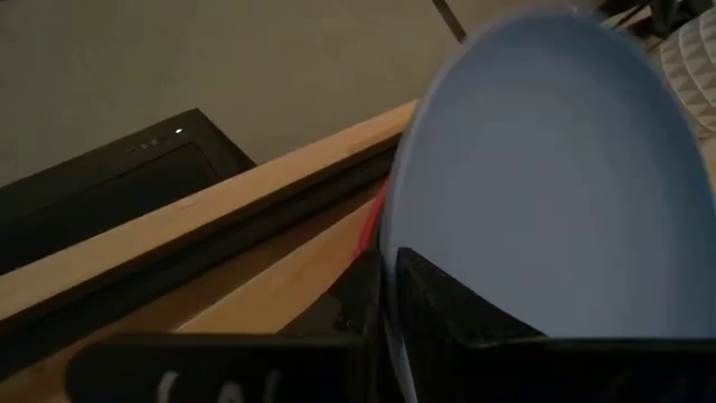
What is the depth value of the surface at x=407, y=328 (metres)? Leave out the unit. 0.092
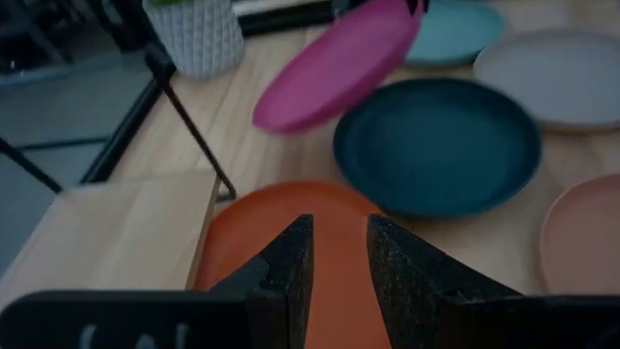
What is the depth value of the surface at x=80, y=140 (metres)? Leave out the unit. 2.128
